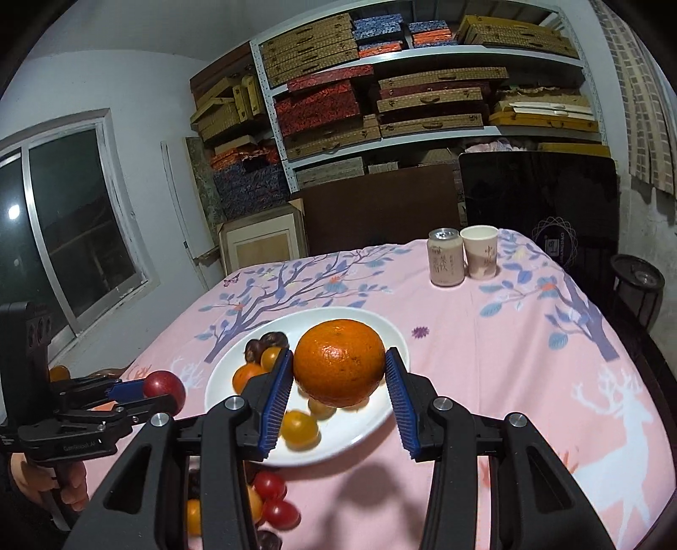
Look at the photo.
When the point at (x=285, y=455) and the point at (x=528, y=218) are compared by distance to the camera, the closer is the point at (x=285, y=455).
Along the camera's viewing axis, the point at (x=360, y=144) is 119.3 centimetres out.
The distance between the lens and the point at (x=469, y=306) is 36.8 centimetres.
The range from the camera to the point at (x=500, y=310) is 33.0 centimetres.
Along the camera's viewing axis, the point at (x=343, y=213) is 135.9 centimetres out.
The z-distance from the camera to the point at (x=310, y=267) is 65.8 centimetres.
